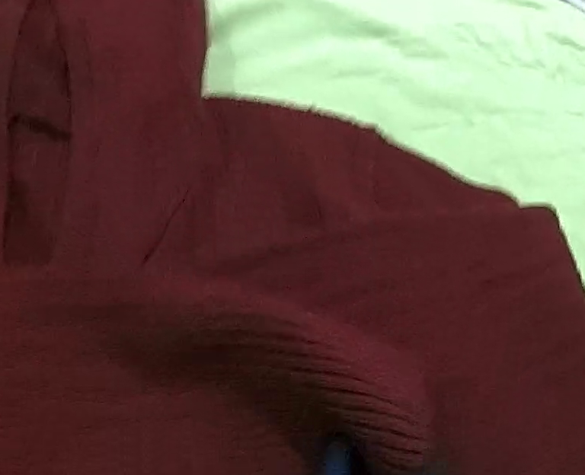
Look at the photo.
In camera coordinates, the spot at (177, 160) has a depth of 187 mm.
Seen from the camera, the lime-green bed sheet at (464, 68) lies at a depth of 331 mm.
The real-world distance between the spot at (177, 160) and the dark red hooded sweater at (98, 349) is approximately 89 mm.
